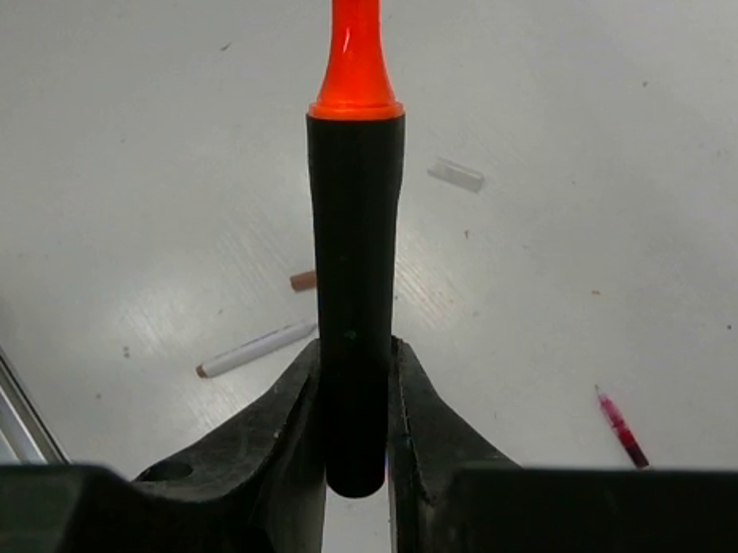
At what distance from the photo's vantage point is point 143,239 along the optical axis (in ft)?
1.754

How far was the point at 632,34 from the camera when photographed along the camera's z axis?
0.522m

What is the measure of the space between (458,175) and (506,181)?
3.9cm

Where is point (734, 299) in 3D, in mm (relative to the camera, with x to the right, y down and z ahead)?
(275, 17, 463)

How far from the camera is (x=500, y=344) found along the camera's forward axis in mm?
477

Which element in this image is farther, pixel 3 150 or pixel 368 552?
pixel 3 150

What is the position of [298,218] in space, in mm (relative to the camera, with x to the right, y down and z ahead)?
(-59, -48, 521)

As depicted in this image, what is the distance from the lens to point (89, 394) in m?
0.509

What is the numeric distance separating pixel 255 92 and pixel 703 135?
0.377 metres

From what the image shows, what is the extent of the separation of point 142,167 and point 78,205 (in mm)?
65

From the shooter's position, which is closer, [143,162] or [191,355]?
[191,355]

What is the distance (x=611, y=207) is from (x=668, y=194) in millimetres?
46

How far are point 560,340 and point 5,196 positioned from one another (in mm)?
495

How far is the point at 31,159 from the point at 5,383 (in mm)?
201

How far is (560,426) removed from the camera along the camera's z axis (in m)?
0.458

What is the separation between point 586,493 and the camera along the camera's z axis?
3.3cm

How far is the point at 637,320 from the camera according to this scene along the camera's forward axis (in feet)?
1.537

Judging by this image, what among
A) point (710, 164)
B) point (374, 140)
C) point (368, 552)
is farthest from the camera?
point (710, 164)

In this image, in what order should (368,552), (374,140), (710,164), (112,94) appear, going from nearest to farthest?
1. (374,140)
2. (368,552)
3. (710,164)
4. (112,94)

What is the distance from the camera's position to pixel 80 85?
1.899 feet

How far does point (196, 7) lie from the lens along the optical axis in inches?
22.88

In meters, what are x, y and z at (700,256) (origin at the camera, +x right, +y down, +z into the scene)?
(0.255, -0.015, 0.473)

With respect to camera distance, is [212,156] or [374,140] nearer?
[374,140]
